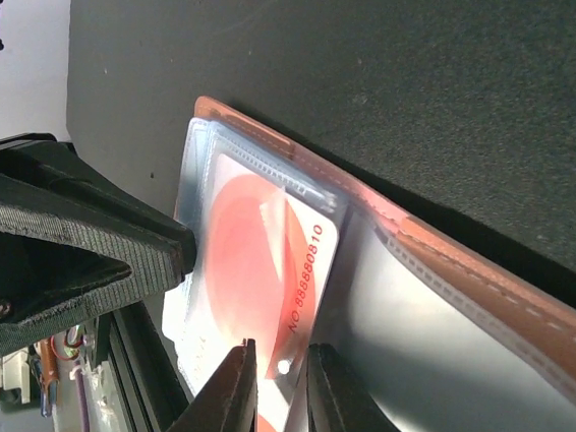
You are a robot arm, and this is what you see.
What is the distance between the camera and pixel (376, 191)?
8.6 cm.

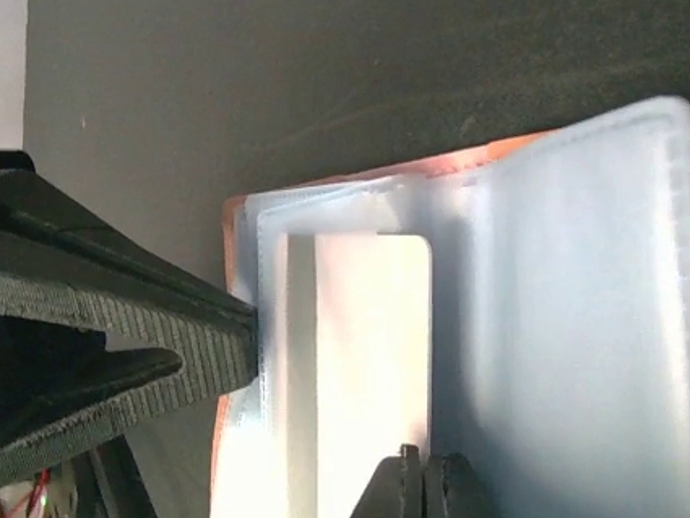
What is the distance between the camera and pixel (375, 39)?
12.3 cm.

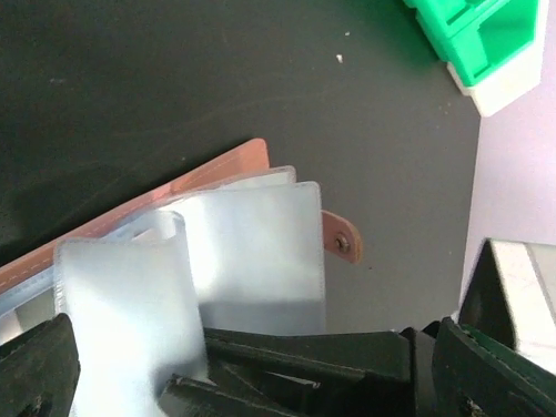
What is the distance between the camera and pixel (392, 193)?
35.8 cm.

